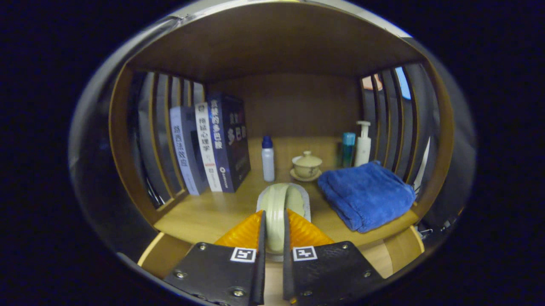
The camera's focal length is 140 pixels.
Taking depth into account, pixel (251, 182) and the towel @ (366, 193) are 29.1 cm apart.
The estimated depth of the towel @ (366, 193) from the camera is 19.6 cm.
The distance from the camera to pixel (251, 182) is 38.4 cm.
Comparing pixel (274, 243) with pixel (231, 155), the nearer to the camera is pixel (274, 243).
Between pixel (319, 218) and pixel (203, 68), the distance is 47.6 cm.
The distance between the lens and pixel (293, 233) is 9.3 cm.
